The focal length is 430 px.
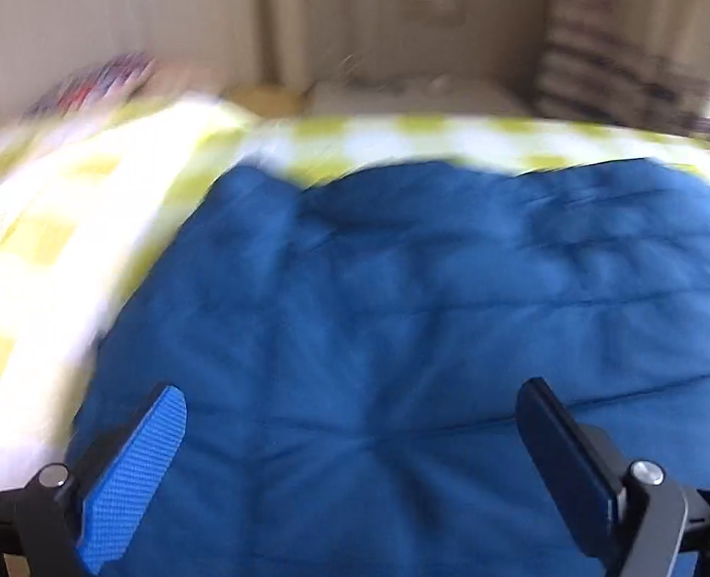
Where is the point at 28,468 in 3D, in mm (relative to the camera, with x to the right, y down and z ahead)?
(-157, 89, 150)

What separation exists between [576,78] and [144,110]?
87.7cm

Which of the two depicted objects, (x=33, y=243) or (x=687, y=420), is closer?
(x=687, y=420)

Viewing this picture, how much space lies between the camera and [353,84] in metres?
0.95

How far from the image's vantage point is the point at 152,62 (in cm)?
83.0

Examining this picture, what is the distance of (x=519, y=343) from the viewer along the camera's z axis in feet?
0.58

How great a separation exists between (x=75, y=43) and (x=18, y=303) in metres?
1.10

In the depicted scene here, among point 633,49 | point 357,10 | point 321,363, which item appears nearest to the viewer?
point 321,363

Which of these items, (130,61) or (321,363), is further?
(130,61)

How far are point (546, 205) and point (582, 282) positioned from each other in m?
0.06

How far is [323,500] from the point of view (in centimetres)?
13.9

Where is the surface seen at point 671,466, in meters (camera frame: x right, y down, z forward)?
(0.123, 0.071, 0.124)

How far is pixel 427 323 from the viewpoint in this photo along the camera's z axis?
189 millimetres

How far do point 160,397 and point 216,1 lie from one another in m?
1.09

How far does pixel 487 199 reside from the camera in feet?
0.79

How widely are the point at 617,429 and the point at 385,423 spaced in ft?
0.31

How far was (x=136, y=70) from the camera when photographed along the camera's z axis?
2.523 feet

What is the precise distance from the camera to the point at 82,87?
2.246 feet

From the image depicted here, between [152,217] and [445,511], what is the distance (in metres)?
0.29

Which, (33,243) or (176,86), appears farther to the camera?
(176,86)

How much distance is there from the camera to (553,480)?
89mm

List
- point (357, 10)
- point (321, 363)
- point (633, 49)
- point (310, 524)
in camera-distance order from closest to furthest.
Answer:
point (310, 524) → point (321, 363) → point (633, 49) → point (357, 10)

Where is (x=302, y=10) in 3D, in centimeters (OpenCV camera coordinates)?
(-13.0, -68.1, 89.7)
